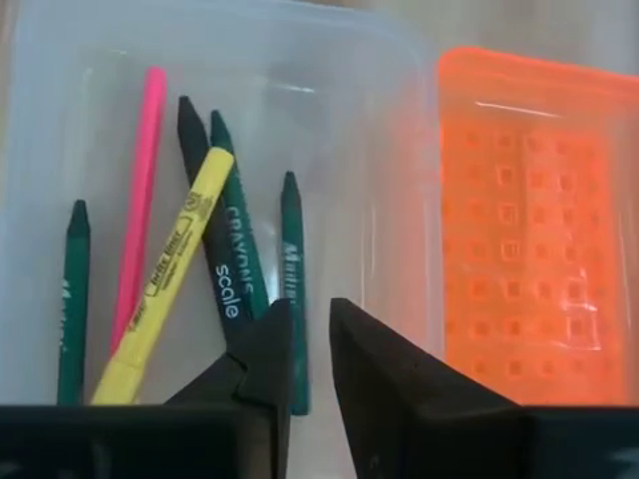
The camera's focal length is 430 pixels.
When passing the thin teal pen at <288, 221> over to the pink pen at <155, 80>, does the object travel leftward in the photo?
yes
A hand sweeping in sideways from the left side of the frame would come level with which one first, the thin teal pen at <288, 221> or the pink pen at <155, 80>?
the pink pen
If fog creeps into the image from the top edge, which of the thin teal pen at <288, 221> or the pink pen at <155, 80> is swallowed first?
the pink pen
